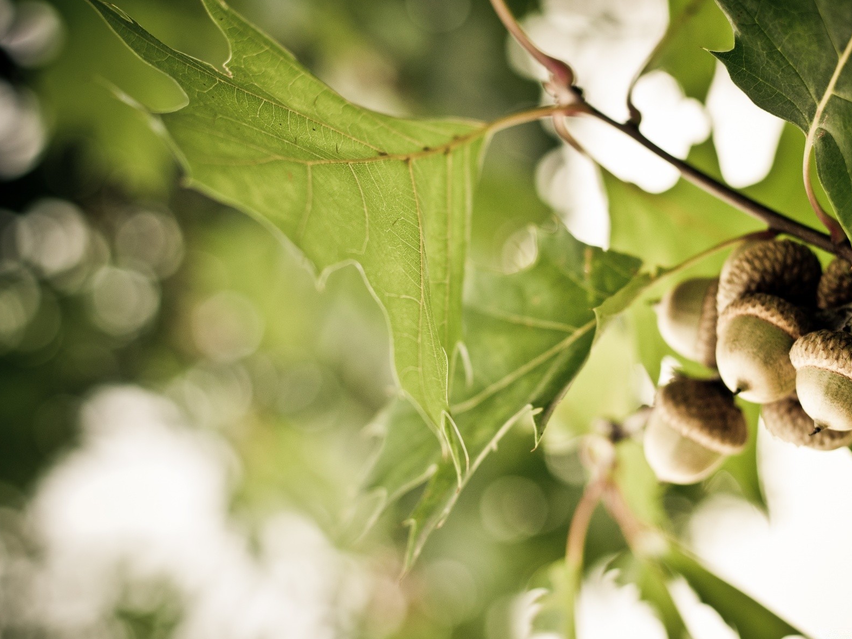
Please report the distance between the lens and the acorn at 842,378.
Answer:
9.9 cm
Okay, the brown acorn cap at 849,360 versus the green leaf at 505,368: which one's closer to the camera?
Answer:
the brown acorn cap
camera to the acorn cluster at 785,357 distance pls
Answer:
10.9 cm
